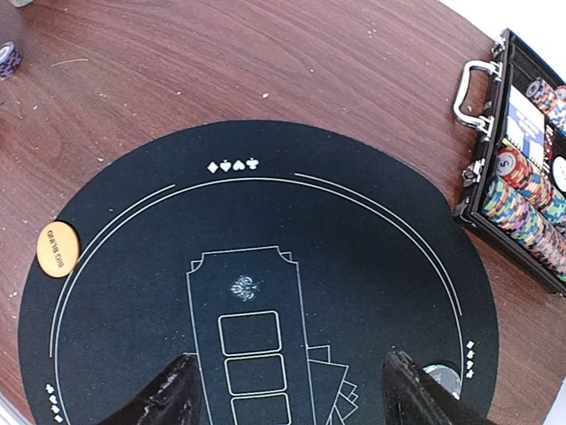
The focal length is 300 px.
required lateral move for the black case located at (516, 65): Right
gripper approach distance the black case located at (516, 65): 10.7 inches
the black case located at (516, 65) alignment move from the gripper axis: 11.8 inches right, then 5.8 inches up
